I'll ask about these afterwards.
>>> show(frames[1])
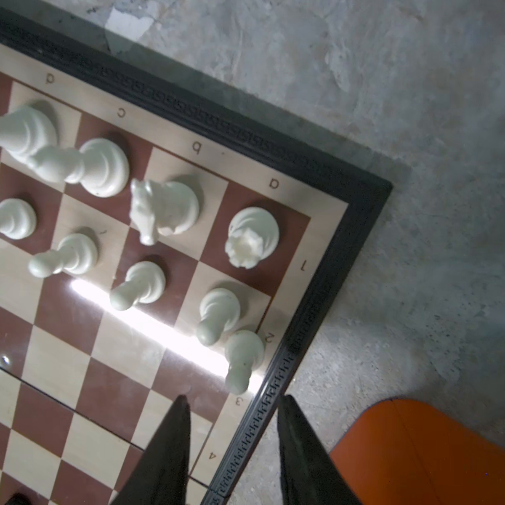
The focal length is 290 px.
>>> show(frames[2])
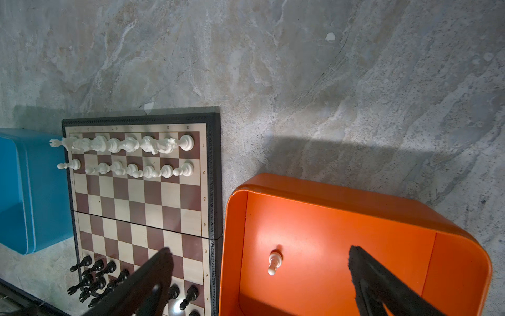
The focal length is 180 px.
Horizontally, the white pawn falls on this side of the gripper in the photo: left
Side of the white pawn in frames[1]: left.
